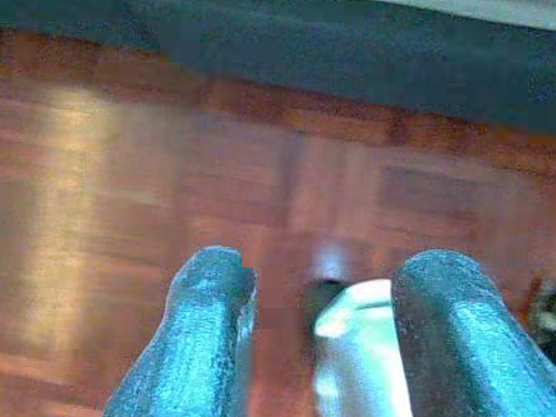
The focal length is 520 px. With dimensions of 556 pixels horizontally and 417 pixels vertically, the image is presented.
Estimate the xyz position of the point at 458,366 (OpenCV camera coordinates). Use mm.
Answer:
(24, 21, 66)

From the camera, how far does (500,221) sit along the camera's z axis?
2.200 ft

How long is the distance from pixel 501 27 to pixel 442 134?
283 mm

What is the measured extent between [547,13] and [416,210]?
34.2 cm

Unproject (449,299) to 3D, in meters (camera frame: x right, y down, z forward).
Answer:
(0.026, 0.014, 0.076)

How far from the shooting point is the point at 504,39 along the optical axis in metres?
0.410

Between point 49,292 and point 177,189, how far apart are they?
214 millimetres

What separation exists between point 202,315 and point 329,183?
24.15 inches

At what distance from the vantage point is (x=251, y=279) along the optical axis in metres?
0.091

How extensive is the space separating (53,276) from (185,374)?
67.7cm

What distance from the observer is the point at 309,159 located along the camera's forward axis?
0.679 m

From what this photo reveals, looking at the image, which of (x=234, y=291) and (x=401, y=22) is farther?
(x=401, y=22)

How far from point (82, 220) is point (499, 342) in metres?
0.673

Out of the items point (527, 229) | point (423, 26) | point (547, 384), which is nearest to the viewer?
point (547, 384)

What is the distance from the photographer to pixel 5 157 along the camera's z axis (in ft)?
2.244

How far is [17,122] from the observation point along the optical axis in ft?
2.252

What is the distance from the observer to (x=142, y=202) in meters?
0.677

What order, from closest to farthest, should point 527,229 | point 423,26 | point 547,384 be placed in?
point 547,384 < point 423,26 < point 527,229

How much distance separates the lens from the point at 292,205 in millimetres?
677

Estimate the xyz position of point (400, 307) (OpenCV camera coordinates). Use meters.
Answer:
(0.024, 0.019, 0.097)

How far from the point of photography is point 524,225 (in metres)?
0.670

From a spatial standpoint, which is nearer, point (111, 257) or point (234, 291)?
point (234, 291)
